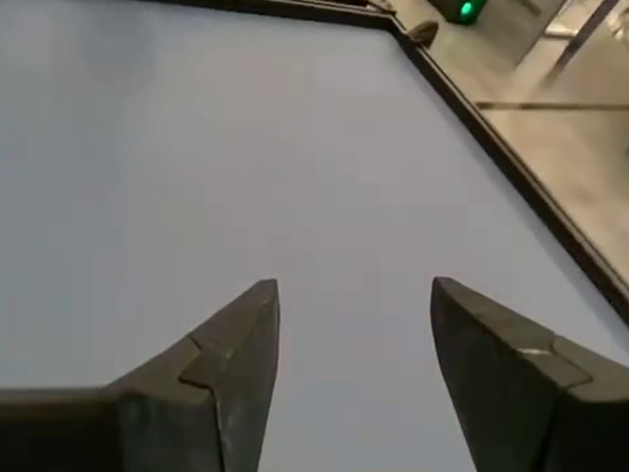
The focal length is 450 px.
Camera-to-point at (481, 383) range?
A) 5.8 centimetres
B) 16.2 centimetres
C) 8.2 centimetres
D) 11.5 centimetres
C) 8.2 centimetres
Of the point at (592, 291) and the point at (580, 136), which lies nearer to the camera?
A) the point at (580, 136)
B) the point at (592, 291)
B) the point at (592, 291)
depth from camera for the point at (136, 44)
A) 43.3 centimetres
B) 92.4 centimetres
A) 43.3 centimetres
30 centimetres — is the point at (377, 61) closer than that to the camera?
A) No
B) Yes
A) No
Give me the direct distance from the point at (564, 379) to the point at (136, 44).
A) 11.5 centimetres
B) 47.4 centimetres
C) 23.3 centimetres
B) 47.4 centimetres
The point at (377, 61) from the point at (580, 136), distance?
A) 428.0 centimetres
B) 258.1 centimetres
B) 258.1 centimetres
